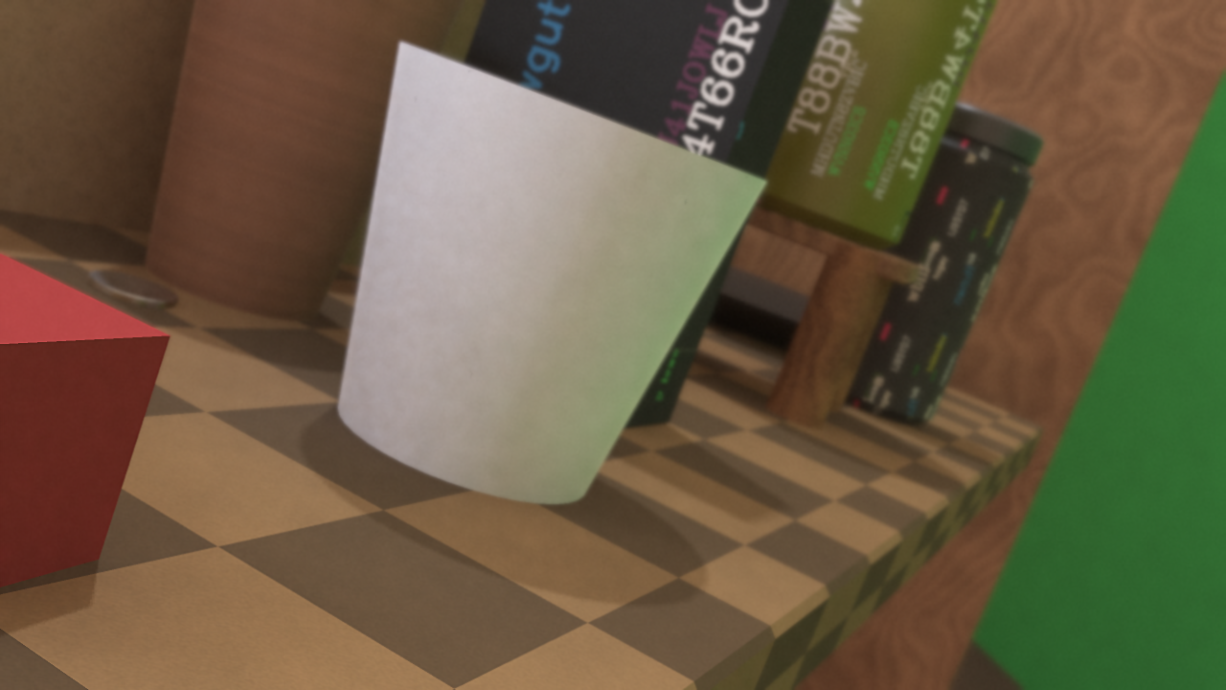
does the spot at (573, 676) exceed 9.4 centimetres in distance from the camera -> yes
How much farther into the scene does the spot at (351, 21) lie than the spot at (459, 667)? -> 13.7 centimetres
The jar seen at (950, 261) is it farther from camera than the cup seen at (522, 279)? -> yes
